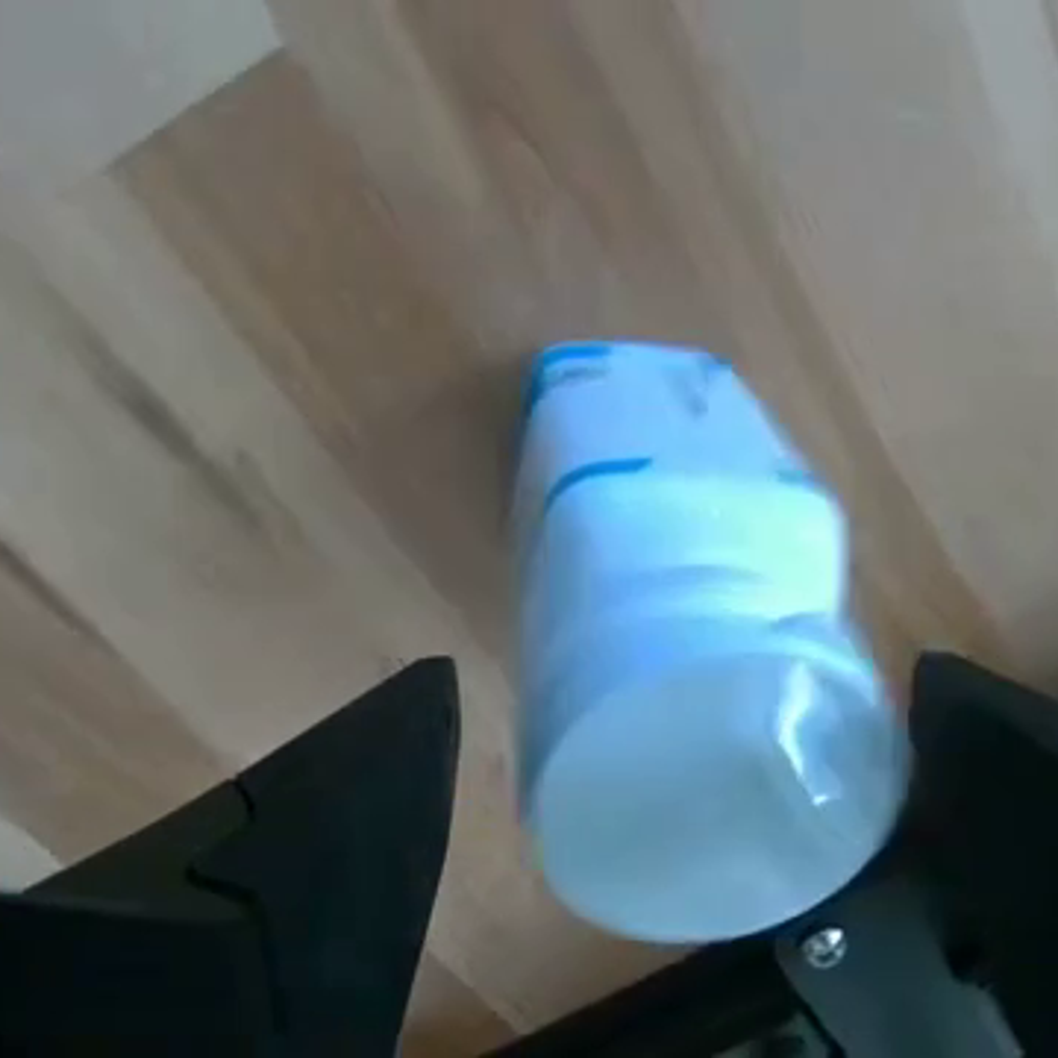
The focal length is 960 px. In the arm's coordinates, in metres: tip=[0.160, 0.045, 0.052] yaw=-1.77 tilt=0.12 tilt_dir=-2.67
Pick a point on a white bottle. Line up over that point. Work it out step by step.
White bottle: at (712, 733)
Spot straight below the gripper: (703, 694)
Gap right in the image ≈ -0.001 m
Gap up in the image ≈ 0.005 m (as if seen from straight overhead; perspective puts the point's pixel below the landing spot)
Image right, in the arm's axes = (cos(yaw), sin(yaw)) = (cos(-1.77), sin(-1.77)) = (-0.198, -0.980)
Image up, in the arm's axes = (-sin(yaw), cos(yaw)) = (0.980, -0.198)
Move = gap right × image right + gap up × image up = -0.001 × (-0.198, -0.980) + 0.005 × (0.980, -0.198) = (0.005, 0.000) m
Goal = tip + move = (0.160, 0.045) + (0.005, 0.000) = (0.165, 0.045) m
Length of the move = √(0.005² + 0.000²) = 0.005 m
Lined up before the move (within 0.02 m)? 0.005 < 0.02, so yes
